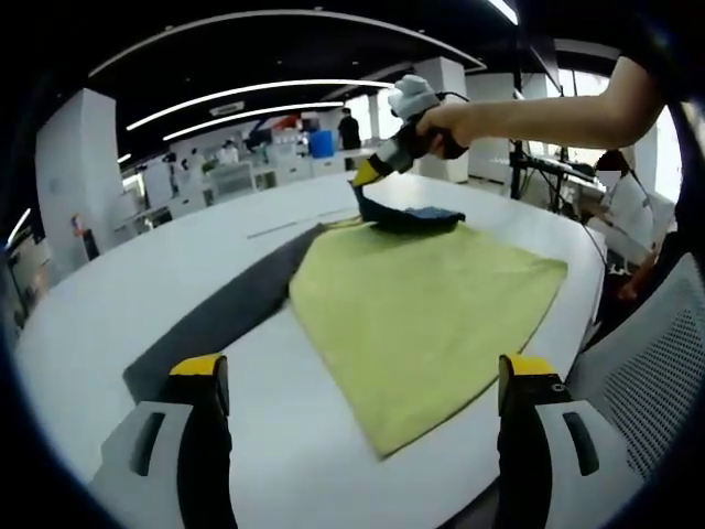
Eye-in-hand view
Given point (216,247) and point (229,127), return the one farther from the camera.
point (229,127)
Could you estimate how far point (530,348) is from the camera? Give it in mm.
179
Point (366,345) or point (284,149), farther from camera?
point (284,149)
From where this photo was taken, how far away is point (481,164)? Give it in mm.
4148
